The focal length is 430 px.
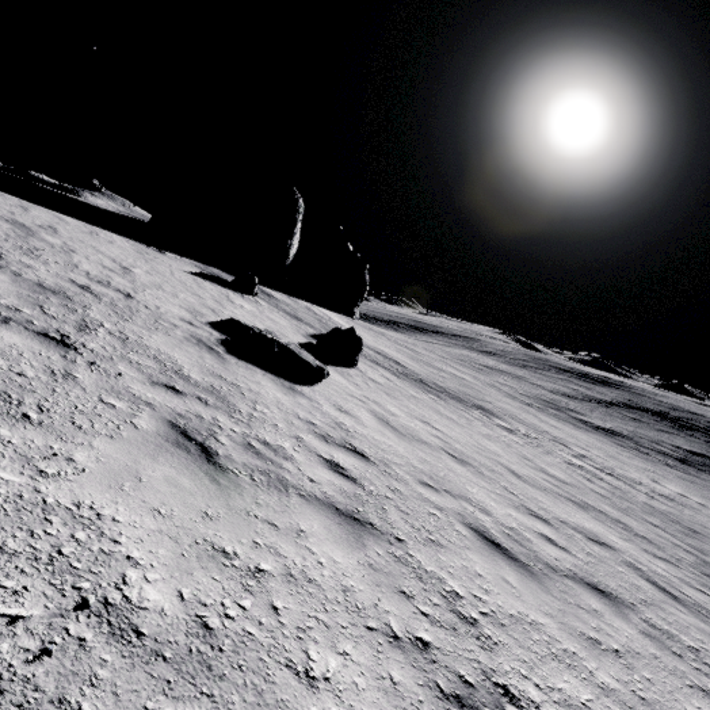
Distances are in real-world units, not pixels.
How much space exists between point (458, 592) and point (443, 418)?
419 inches

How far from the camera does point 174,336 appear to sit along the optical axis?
25.6ft

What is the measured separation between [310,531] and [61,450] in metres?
2.12

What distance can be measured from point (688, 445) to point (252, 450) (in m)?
43.3

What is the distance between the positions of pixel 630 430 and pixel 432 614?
38662 millimetres

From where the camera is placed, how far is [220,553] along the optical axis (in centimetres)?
315

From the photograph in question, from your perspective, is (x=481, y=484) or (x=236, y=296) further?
(x=236, y=296)

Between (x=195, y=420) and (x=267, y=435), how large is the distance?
971 mm

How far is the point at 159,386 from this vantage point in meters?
5.41

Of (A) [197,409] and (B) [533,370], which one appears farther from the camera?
(B) [533,370]

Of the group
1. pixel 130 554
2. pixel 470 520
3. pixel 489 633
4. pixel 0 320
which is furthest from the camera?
pixel 470 520

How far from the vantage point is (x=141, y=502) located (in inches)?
129

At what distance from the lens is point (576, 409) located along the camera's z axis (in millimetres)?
36849

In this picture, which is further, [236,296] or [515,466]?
[236,296]

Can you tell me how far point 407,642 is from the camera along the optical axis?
320 cm

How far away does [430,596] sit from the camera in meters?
3.95

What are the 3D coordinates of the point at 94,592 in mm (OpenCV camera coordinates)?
(-1388, 1271, 2403)

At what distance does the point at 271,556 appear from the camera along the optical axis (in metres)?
3.40

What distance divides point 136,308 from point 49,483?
604 centimetres

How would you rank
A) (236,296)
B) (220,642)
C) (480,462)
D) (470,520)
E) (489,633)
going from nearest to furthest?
(220,642), (489,633), (470,520), (480,462), (236,296)

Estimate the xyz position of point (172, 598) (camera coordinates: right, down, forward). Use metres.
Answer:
(-1.05, 1.42, 2.60)

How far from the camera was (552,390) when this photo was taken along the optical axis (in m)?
43.8

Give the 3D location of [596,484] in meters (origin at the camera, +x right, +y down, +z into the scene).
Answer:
(8.94, 4.77, 15.73)
